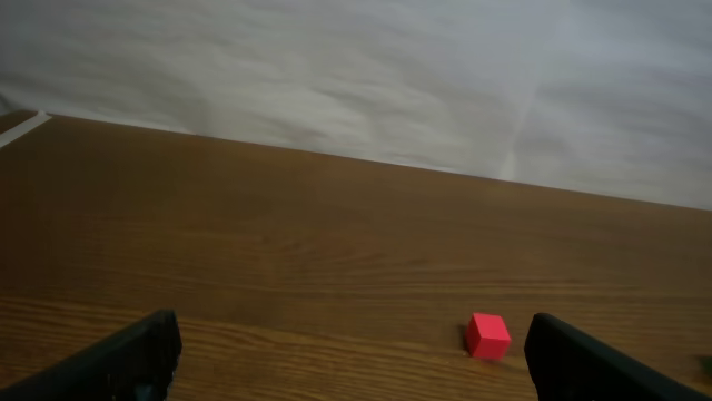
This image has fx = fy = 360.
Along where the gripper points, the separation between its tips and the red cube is 6.1 in.
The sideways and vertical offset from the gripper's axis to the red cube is 4.2 in right and 6.3 in down.
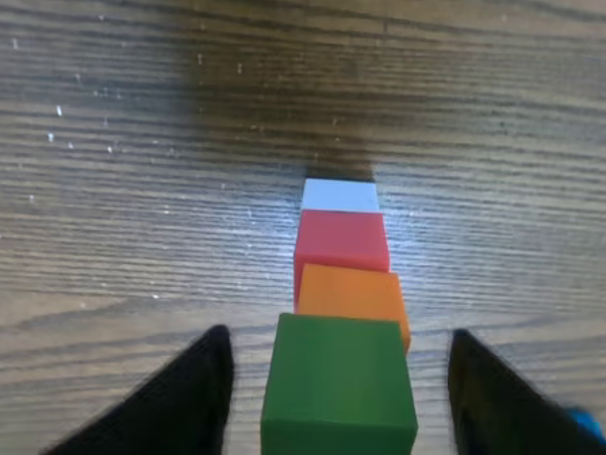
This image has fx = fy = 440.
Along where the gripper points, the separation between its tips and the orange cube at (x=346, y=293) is 0.4 in.
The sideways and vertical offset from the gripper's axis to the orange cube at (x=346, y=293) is 0.1 in right and 0.3 in up.
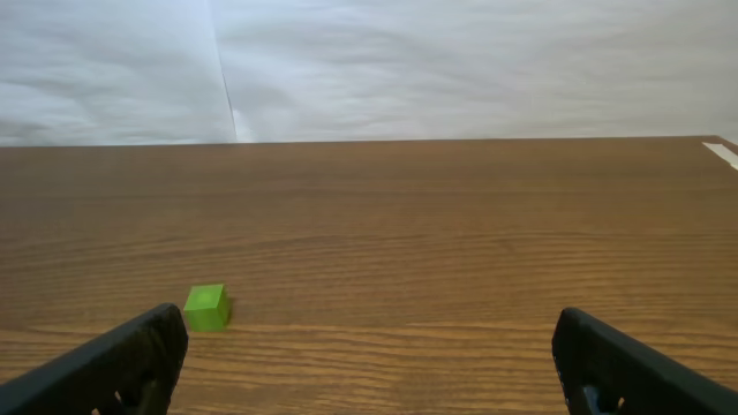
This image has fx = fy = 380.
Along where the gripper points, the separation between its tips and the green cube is 6.0 in.
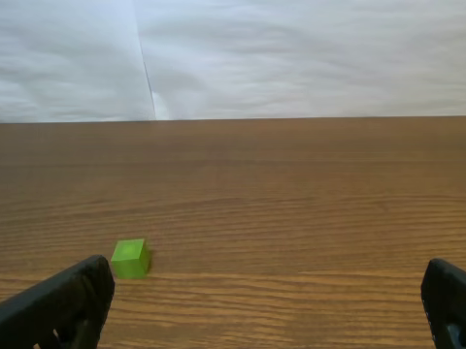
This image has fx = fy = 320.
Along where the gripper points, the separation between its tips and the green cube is 6.0 in.
